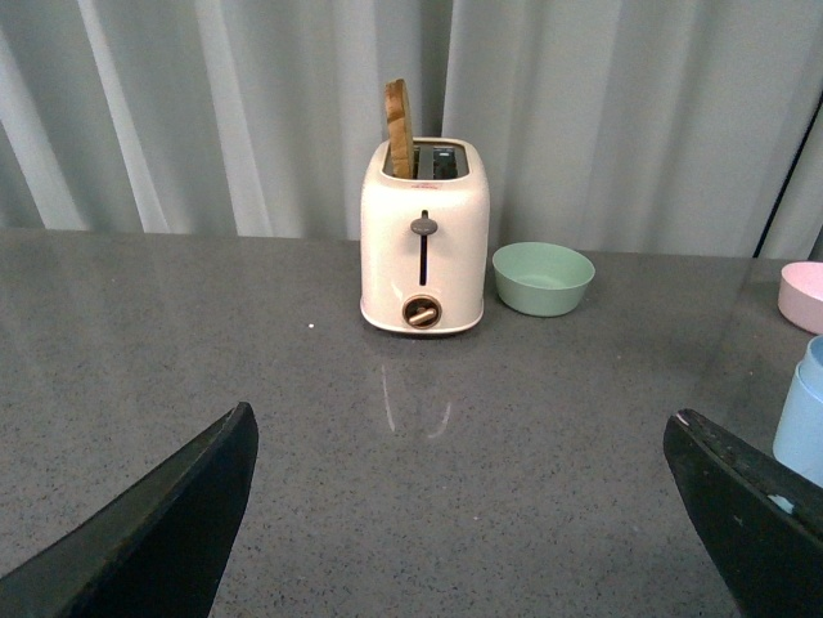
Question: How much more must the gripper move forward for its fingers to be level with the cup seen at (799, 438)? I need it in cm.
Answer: 20.9 centimetres.

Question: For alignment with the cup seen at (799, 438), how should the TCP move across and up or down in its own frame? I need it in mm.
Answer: Go 285 millimetres right and 203 millimetres down.

